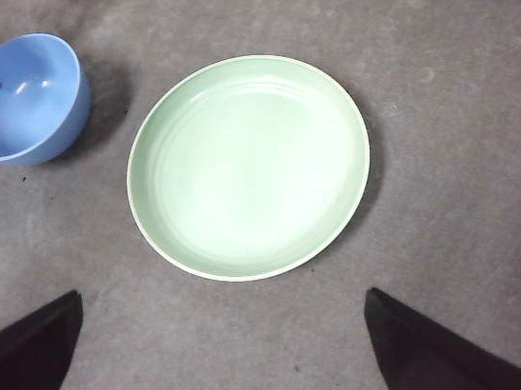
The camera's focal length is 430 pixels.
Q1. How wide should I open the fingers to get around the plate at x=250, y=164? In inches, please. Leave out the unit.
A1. 7.9

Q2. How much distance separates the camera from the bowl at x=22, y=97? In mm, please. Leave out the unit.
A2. 452

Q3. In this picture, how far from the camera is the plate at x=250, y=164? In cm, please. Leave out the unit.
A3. 36.9

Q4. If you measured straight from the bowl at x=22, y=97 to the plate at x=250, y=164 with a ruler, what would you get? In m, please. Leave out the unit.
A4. 0.260

